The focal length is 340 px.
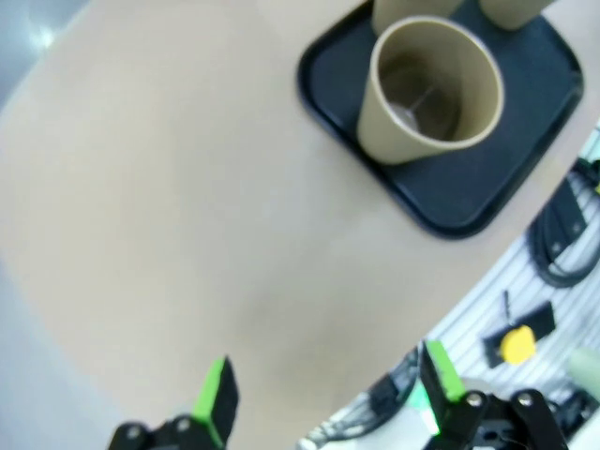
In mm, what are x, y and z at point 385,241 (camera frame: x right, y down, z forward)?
(87, 10, 345)

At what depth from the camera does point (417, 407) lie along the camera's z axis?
469 mm

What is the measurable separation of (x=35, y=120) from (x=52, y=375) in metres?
0.413

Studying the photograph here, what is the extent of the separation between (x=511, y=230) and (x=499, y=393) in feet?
1.196

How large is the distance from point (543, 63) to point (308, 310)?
41.9 centimetres

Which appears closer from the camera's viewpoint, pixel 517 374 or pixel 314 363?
pixel 314 363

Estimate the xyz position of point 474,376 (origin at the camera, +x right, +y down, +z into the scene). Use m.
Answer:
(0.301, 0.251, 0.503)

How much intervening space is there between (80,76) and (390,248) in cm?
43.1

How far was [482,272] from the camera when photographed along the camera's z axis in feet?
1.125

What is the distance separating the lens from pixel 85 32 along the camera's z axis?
335 millimetres

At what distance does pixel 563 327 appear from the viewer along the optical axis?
49.4 cm

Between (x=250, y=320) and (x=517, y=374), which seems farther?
(x=517, y=374)

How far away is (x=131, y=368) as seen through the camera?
37.0 centimetres

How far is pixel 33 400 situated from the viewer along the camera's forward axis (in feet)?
1.567

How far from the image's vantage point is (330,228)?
34.6 cm

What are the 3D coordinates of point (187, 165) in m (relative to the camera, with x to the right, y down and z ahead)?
(-0.121, -0.070, 0.346)

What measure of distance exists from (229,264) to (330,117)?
0.184 metres

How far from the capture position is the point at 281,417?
36.7 cm

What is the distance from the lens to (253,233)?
13.77 inches

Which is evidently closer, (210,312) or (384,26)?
(384,26)

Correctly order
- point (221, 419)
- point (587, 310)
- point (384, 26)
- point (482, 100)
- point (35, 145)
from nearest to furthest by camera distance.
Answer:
point (221, 419) → point (482, 100) → point (384, 26) → point (35, 145) → point (587, 310)

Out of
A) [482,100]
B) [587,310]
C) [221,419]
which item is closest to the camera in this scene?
[221,419]

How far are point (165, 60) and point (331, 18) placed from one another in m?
0.192
